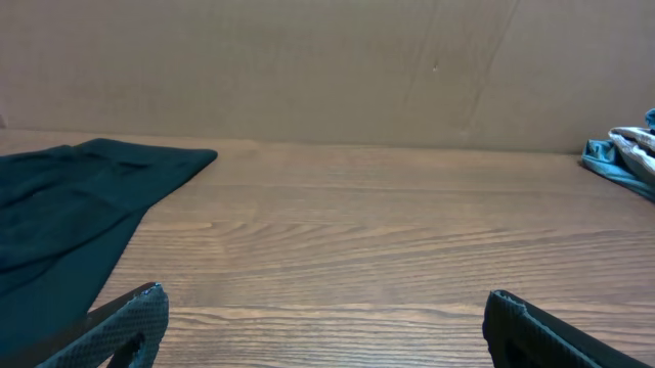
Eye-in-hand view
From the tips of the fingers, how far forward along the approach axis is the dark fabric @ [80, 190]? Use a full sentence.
In the gripper's forward direction, the gap from the tips to the dark fabric @ [80, 190] measures 28.2 cm.
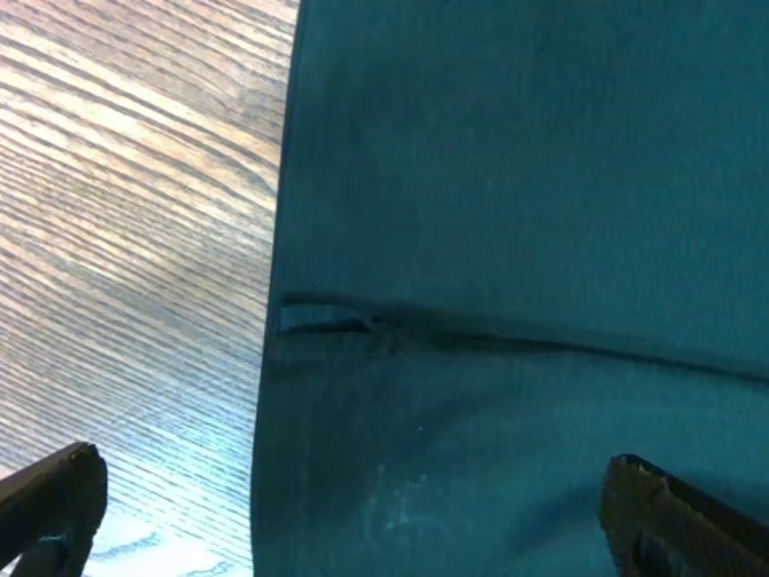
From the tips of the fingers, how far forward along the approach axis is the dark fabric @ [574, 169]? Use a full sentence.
In the gripper's forward direction, the gap from the tips to the dark fabric @ [574, 169] measures 11.7 cm.
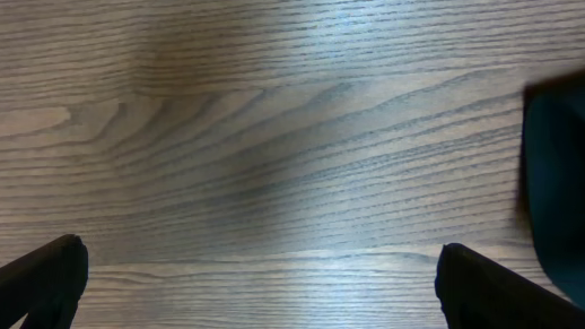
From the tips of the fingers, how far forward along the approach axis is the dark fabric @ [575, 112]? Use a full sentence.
In the gripper's forward direction, the gap from the tips to the dark fabric @ [575, 112] measures 13.2 cm.
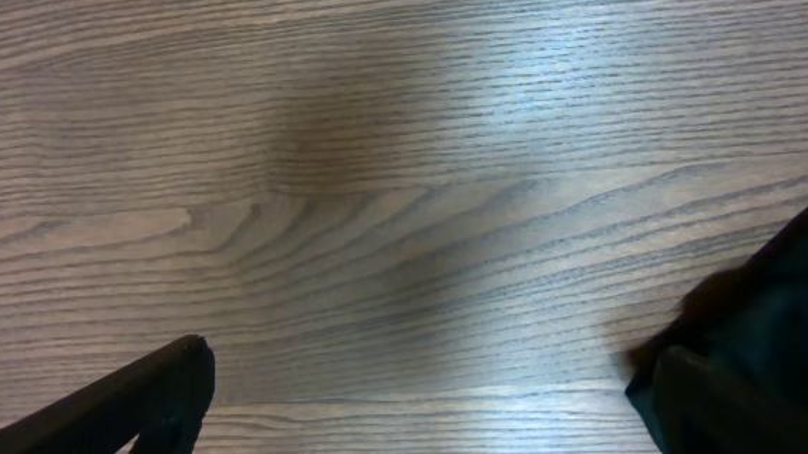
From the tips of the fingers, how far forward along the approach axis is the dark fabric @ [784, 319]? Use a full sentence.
In the gripper's forward direction, the gap from the tips to the dark fabric @ [784, 319] measures 11.9 cm.
